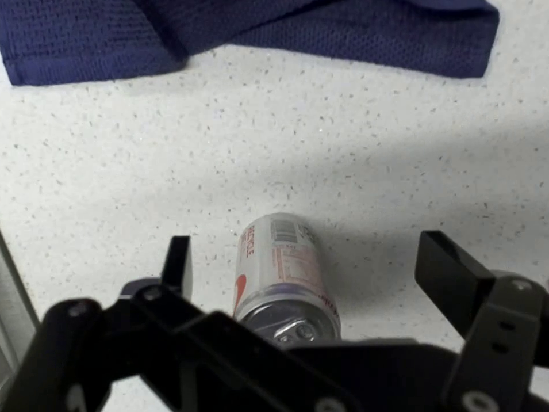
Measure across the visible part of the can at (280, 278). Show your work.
True span ≈ 5.0 cm
Edges: (234, 284), (322, 274)
Span in the image = √((322 − 234)² + (284 − 274)²) = 89 px
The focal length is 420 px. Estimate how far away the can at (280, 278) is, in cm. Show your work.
Depth = focal length × true span ÷ span in the image = 420 × 5.0 ÷ 89 = 23.6 cm
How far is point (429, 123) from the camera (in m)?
0.27
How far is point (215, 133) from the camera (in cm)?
28.0
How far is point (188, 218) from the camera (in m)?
0.30
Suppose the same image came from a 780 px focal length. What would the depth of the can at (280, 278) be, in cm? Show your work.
Depth = focal length × true span ÷ span in the image = 780 × 5.0 ÷ 89 = 43.8 cm
